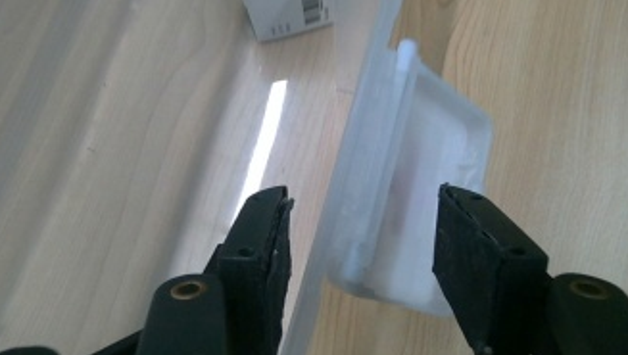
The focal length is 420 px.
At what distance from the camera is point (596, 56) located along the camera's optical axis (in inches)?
8.25

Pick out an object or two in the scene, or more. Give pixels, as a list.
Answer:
- clear plastic storage box [342, 160]

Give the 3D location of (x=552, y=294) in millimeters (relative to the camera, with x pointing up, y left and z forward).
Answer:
(-19, -39, 67)

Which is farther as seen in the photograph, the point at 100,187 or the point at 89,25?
the point at 89,25

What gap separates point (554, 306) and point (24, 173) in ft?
0.77

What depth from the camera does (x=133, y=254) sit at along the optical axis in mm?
197

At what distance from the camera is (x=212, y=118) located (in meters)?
0.21

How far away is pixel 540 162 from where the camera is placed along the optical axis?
0.649 ft

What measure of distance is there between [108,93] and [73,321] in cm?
11.4

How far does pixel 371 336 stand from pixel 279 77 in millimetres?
134

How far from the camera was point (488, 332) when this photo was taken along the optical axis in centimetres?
7.3

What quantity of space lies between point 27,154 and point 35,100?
0.03 meters

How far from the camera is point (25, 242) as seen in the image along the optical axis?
20.1 centimetres

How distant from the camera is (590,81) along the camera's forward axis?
207mm

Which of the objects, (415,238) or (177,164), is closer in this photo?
(415,238)

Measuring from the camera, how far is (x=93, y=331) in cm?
18.9

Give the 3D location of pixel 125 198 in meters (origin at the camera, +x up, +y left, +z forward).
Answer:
(-0.010, 0.092, 0.204)

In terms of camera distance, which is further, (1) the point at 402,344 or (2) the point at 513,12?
(2) the point at 513,12
